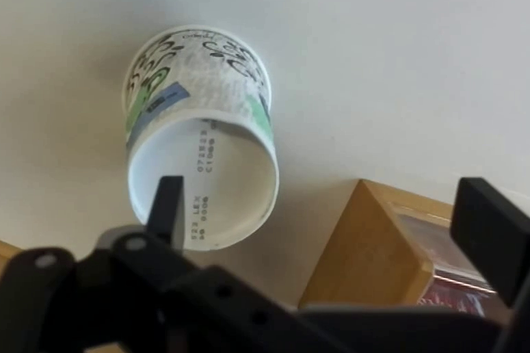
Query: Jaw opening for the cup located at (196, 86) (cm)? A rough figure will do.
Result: 6 cm
